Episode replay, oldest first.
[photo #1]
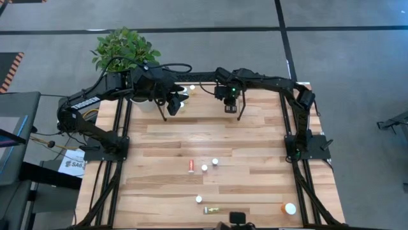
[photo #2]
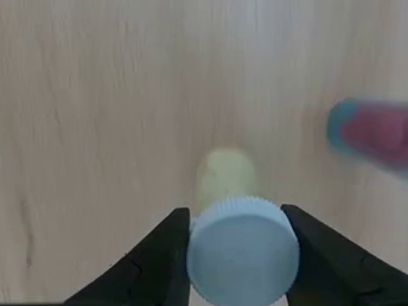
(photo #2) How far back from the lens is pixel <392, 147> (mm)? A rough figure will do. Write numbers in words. one hundred twelve millimetres
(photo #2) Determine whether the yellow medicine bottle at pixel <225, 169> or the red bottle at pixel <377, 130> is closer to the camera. the red bottle
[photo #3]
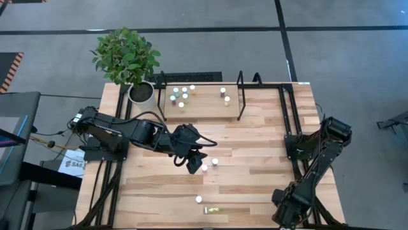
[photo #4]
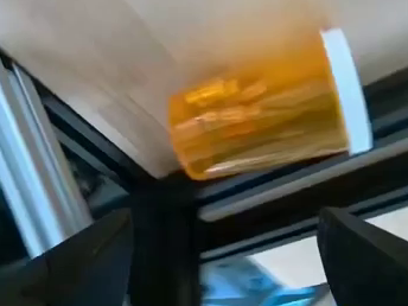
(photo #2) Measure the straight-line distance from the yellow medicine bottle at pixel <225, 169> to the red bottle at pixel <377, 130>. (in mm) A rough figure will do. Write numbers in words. fifty-two millimetres
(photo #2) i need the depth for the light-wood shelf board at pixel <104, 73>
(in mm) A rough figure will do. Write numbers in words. one hundred thirty-five millimetres
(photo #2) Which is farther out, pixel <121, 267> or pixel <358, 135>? pixel <358, 135>
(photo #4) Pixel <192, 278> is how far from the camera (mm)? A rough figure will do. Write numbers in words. one hundred eighty-four millimetres
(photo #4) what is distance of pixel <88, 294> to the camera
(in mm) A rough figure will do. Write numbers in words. seventy millimetres
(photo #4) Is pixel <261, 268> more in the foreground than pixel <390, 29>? no
